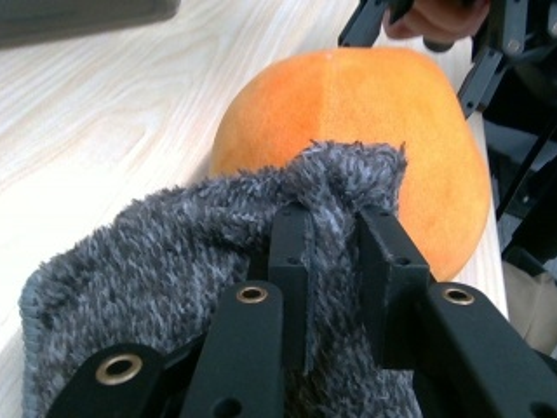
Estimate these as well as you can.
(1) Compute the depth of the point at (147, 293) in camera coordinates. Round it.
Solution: 10 cm
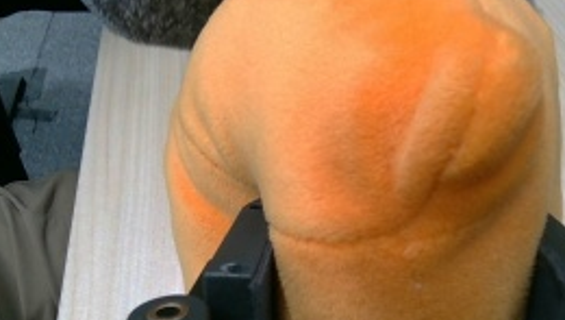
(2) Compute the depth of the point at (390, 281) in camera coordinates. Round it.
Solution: 7 cm
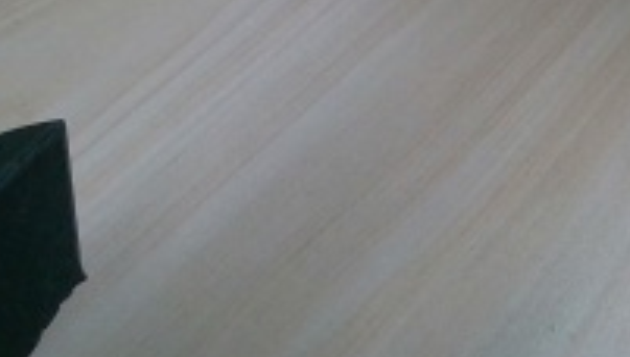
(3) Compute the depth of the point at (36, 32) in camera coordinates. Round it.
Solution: 18 cm
